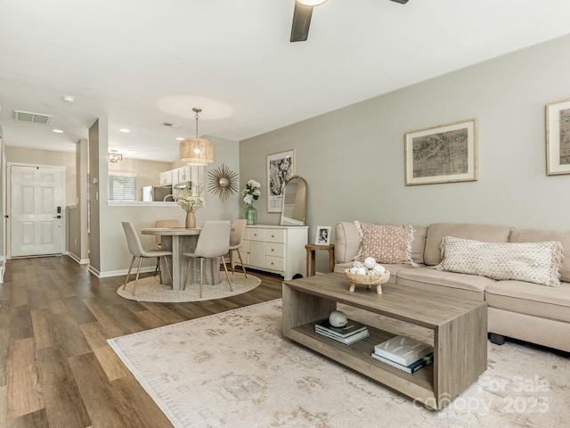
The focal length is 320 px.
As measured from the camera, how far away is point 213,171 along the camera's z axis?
19.4ft

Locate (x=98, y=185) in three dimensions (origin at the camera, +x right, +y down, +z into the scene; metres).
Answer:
(-2.84, -0.43, 4.85)

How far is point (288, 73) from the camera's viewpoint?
330 cm

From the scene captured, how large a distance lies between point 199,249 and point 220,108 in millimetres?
1958

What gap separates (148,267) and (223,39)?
3.94m

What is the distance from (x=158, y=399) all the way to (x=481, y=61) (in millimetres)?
3782

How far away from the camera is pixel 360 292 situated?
2.02 meters

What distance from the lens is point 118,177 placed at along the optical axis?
326 inches

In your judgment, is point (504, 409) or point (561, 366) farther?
point (561, 366)

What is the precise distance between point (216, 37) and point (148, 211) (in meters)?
3.58

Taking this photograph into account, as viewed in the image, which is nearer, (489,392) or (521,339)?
(489,392)

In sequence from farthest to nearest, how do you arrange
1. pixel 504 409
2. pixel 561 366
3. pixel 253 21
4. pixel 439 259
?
pixel 439 259
pixel 253 21
pixel 561 366
pixel 504 409

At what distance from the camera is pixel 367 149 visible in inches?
161

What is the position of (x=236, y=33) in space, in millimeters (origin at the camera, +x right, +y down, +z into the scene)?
(-390, -1448, 2557)

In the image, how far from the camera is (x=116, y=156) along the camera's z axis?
6895 millimetres

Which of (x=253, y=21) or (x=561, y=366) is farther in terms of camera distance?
(x=253, y=21)

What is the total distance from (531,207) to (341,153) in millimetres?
2247

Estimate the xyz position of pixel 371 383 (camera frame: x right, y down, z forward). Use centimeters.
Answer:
(47, 93, 174)

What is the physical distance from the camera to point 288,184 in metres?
5.12

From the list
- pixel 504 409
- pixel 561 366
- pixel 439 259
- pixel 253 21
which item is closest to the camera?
pixel 504 409

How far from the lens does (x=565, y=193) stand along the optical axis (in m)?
2.62

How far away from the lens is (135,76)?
3.29 metres

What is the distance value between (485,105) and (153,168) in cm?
798
